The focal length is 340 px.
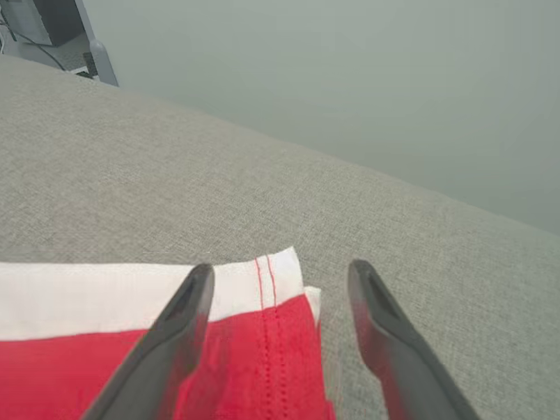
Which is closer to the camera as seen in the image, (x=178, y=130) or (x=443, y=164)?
(x=178, y=130)

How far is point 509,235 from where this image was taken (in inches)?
7.50

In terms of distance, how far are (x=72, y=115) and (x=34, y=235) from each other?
13.7 cm

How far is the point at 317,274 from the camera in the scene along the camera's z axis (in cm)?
16.2

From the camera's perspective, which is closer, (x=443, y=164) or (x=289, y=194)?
(x=289, y=194)

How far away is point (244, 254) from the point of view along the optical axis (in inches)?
6.71

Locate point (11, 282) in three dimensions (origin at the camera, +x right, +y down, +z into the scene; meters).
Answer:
(-0.112, 0.030, 0.137)

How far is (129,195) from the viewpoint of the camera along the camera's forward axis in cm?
20.2

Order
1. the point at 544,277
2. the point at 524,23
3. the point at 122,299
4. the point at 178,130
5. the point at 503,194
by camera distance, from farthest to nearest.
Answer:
1. the point at 503,194
2. the point at 524,23
3. the point at 178,130
4. the point at 544,277
5. the point at 122,299

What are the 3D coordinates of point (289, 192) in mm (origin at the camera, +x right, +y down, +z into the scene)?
(5, -10, 209)

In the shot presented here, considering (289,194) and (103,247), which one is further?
(289,194)

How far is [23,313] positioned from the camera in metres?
0.129

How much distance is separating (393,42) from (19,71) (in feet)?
1.300

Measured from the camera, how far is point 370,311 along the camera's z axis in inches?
3.29

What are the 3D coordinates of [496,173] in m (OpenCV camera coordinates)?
(0.295, -0.049, 0.474)

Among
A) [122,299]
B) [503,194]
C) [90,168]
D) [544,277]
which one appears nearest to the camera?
[122,299]

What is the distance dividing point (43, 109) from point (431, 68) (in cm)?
40.0

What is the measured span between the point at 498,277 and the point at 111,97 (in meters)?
0.317

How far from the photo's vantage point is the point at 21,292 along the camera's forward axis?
13.5 centimetres

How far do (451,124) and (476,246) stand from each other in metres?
0.329

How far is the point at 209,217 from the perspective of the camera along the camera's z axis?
0.190 m

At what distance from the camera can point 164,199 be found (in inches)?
7.87

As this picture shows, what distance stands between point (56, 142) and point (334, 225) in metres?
0.206
